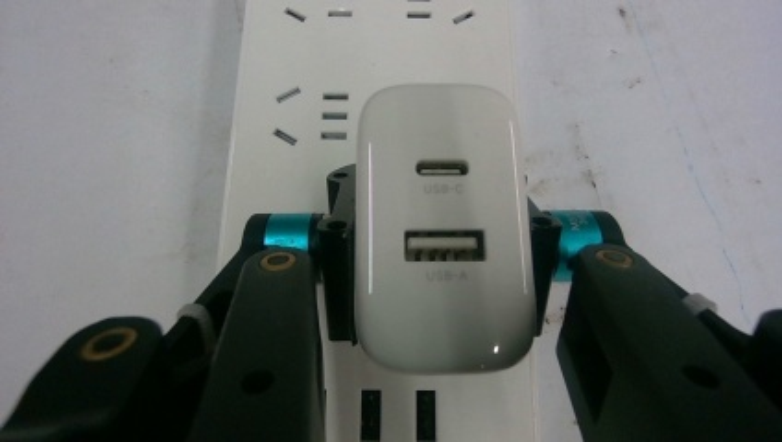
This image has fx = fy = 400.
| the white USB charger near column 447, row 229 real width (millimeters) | 34 |
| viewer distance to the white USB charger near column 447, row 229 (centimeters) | 7.8 |
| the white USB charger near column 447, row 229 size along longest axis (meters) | 0.058 |
